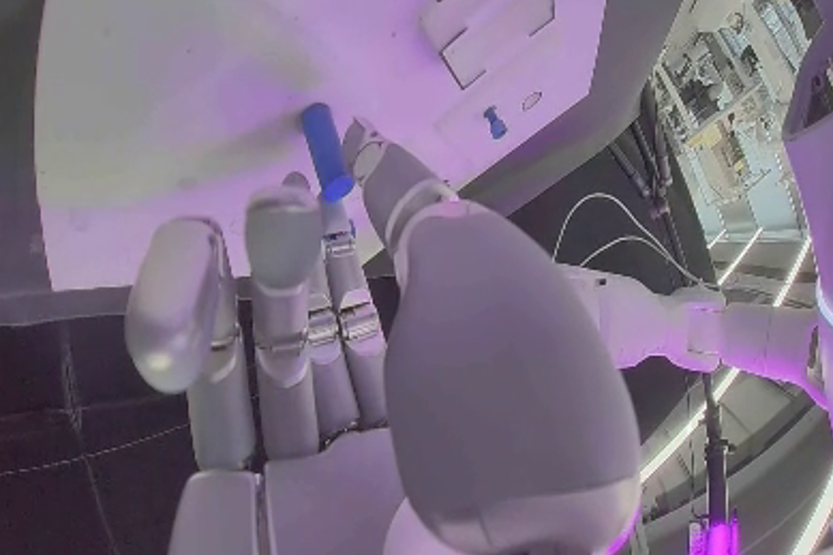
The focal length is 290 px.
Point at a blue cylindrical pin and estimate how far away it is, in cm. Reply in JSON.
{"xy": [317, 125], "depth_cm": 13.5}
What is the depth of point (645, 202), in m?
0.60
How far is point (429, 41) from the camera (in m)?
0.14
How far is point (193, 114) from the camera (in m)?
0.11
